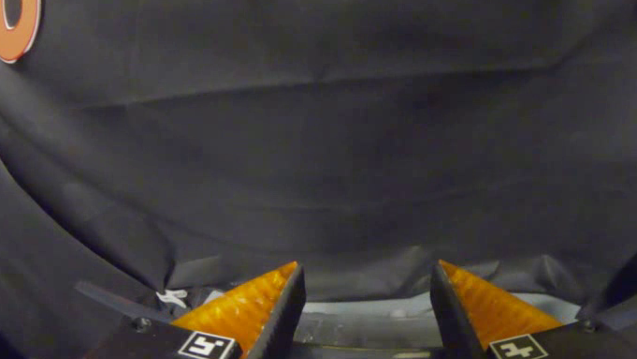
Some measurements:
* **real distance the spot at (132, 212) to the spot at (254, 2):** 68 cm
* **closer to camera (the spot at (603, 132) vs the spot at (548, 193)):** the spot at (603, 132)
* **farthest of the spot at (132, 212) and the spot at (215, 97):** the spot at (132, 212)
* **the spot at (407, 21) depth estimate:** 26 cm
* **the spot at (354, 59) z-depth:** 30 cm
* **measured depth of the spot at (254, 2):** 25 cm
